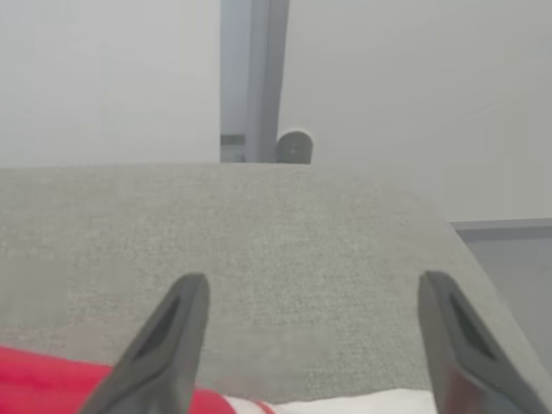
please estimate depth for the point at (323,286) Looks like 278 millimeters.
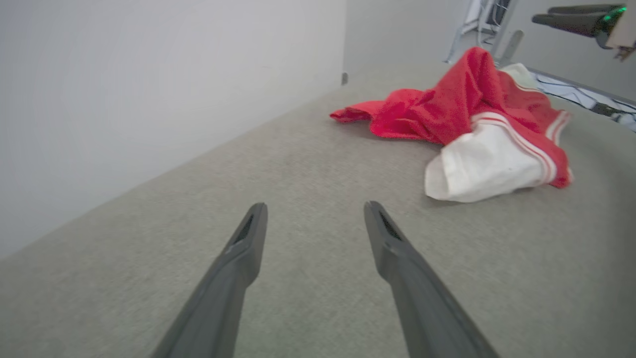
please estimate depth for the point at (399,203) Looks like 265 millimeters.
